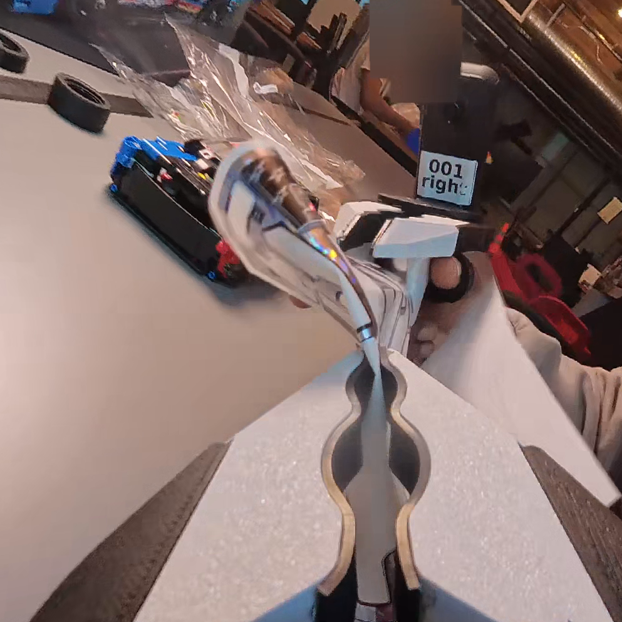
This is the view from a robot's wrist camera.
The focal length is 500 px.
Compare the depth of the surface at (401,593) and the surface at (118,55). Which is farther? the surface at (118,55)
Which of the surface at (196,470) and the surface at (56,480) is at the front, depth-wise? the surface at (196,470)
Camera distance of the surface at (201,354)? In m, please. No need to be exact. roughly 0.31 m
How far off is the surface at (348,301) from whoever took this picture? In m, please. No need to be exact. roughly 0.12 m
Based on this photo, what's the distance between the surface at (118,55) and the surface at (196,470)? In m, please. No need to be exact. roughly 0.65 m
